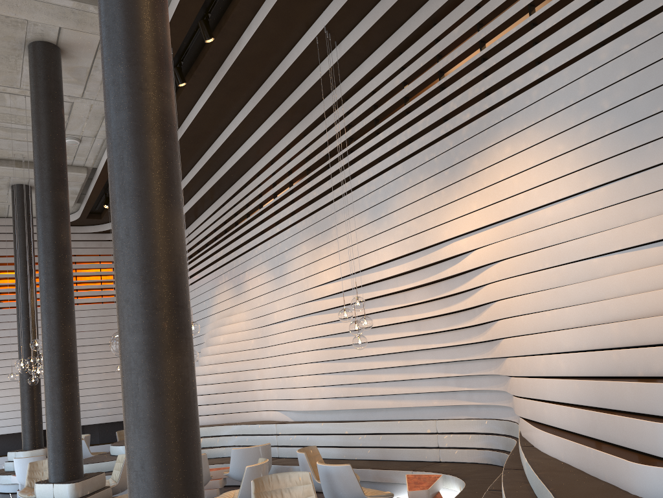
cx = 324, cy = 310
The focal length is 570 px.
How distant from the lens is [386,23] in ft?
20.8

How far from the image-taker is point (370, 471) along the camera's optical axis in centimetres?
728

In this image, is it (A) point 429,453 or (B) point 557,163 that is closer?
(B) point 557,163

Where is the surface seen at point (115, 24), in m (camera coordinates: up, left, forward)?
(1.50, 1.10, 3.00)

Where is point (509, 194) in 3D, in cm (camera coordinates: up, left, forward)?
(106, -169, 520)

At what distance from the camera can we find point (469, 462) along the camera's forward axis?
6.94 metres

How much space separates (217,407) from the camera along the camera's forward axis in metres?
10.2

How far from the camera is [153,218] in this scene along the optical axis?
2.90m

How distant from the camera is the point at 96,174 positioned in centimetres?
1155

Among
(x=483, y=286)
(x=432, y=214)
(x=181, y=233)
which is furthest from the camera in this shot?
(x=432, y=214)

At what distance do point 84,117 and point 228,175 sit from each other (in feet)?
8.39

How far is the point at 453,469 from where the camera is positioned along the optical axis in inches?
262

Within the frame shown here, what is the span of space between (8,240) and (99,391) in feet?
14.1

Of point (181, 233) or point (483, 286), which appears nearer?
point (181, 233)

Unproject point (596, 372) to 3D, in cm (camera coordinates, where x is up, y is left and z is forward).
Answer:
(-42, -184, 387)

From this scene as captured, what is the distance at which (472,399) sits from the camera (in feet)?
22.4

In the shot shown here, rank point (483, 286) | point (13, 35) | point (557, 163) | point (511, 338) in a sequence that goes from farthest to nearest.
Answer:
point (13, 35) > point (483, 286) > point (511, 338) > point (557, 163)

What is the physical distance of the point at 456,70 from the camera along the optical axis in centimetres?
577

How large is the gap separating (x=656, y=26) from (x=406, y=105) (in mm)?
2821

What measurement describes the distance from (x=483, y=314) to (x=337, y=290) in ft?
8.33

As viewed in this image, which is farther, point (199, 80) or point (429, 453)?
point (199, 80)

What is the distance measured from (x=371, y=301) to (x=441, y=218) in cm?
177

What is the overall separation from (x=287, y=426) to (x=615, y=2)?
6.73m
